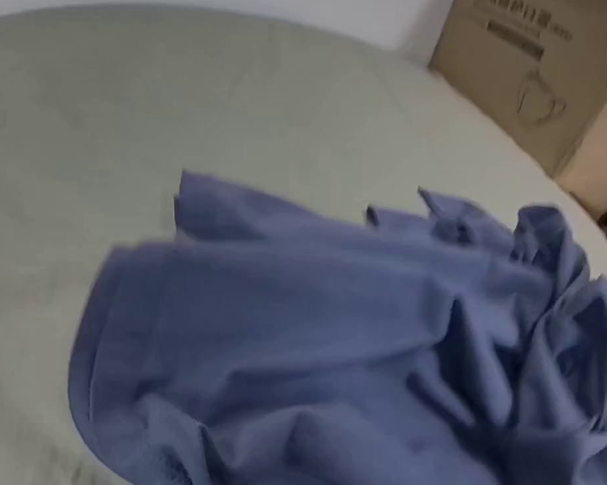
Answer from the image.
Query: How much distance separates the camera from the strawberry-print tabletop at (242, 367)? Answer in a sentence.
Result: This photo doesn't show any strawberry-print tabletop.
Query: Locate the shirt with one point.
Result: (358, 374)
